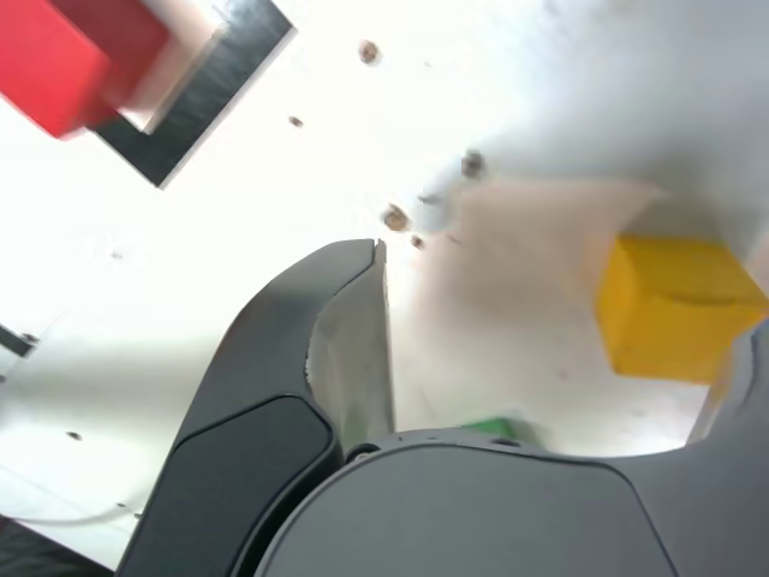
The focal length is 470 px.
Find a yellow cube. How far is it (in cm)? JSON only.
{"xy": [673, 307], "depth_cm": 15.6}
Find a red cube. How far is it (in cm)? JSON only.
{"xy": [66, 54], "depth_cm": 13.8}
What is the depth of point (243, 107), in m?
0.18
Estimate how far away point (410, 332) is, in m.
0.24
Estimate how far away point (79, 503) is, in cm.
42.5
